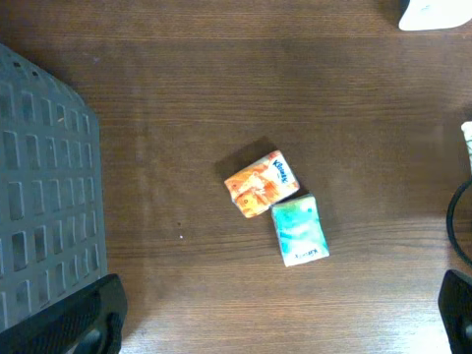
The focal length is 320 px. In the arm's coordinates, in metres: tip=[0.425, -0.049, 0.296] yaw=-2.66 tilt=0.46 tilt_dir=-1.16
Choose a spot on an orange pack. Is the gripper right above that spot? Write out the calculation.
Orange pack: at (263, 183)
Where the gripper would land: (276, 207)
Error right in the image ≈ -0.016 m
Error up in the image ≈ 0.028 m
Image right, in the arm's axes = (cos(yaw), sin(yaw)) = (cos(-2.66), sin(-2.66)) = (-0.886, -0.463)
Image up, in the arm's axes = (-sin(yaw), cos(yaw)) = (0.463, -0.886)
Move = error right × image right + error up × image up = -0.016 × (-0.886, -0.463) + 0.028 × (0.463, -0.886) = (0.027, -0.017) m
New position = tip + move = (0.425, -0.049) + (0.027, -0.017) = (0.452, -0.066) m
Length of the move = √(0.027² + (-0.017)²) = 0.032 m
Lined up (within 0.02 m)? 0.032 ≥ 0.02, so no
